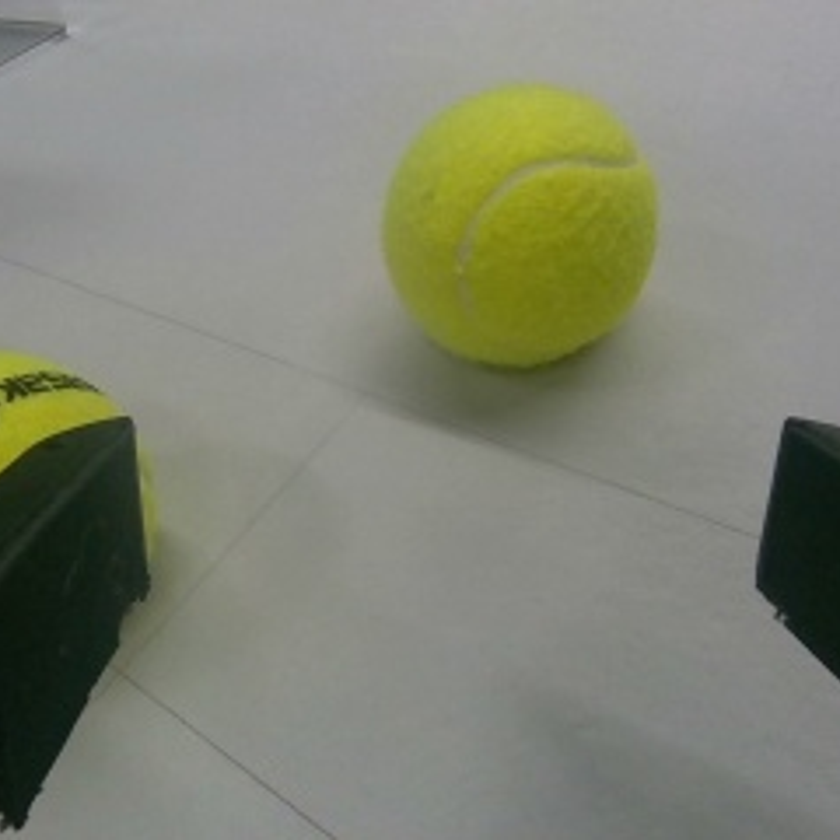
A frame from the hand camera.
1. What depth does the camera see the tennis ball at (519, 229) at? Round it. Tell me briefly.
Somewhere near 16 centimetres.
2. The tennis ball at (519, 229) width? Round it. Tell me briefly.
About 6 centimetres across.
